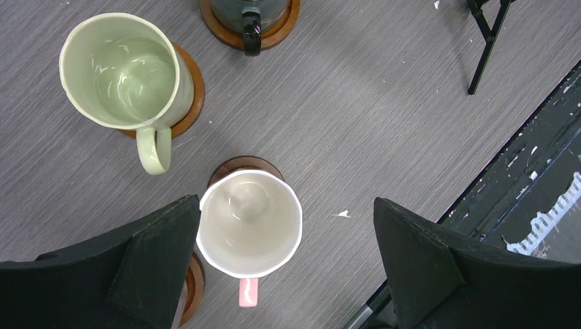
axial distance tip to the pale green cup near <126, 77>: 18.0 cm
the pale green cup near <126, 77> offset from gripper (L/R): Left 16.4 cm
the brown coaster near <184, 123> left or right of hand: Left
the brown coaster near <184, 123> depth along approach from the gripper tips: 15.6 cm
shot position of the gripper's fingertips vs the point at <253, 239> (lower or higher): Higher
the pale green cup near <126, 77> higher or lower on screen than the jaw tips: Higher
